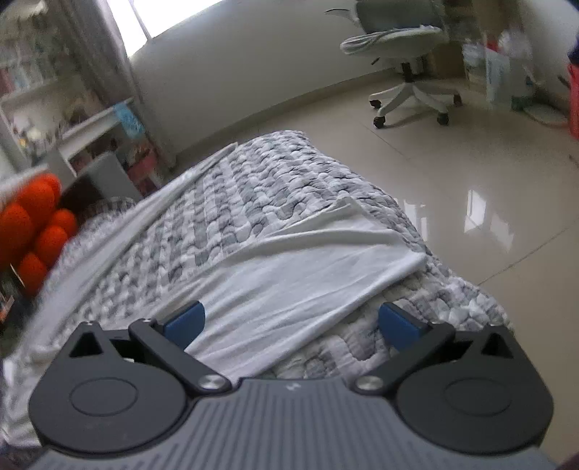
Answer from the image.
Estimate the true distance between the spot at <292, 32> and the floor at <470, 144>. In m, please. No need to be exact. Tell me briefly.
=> Around 1.6 metres.
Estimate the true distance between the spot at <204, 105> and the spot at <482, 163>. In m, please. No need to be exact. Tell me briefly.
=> Around 1.9 metres.
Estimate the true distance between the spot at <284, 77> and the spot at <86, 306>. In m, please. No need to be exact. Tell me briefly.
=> Around 2.0 metres.
